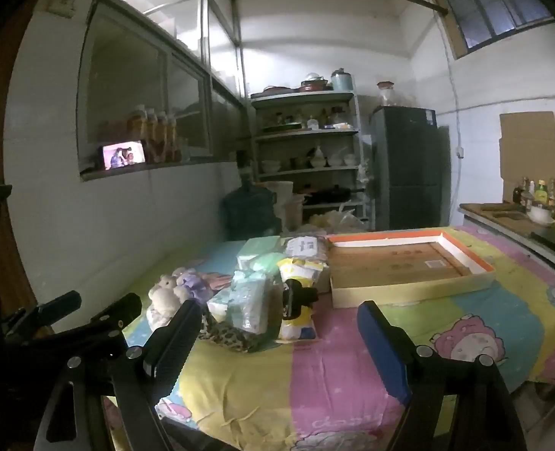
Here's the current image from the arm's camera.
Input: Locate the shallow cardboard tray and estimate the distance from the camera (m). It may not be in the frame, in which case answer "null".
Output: 411,284, 0.28 m
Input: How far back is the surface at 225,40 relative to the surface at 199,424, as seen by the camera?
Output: ~1.65 m
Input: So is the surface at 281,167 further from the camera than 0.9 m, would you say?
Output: Yes
